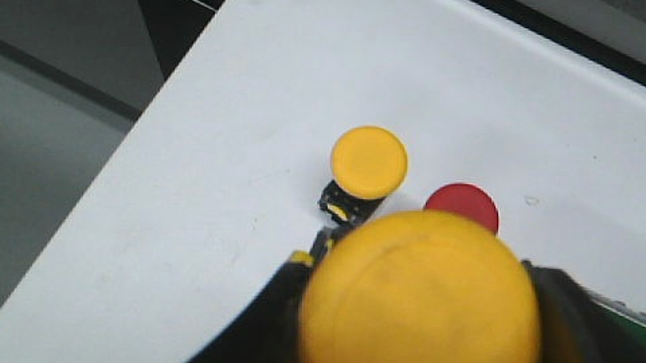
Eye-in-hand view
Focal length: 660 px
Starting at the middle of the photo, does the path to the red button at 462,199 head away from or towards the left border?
away from
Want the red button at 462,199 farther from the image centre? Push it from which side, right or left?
left
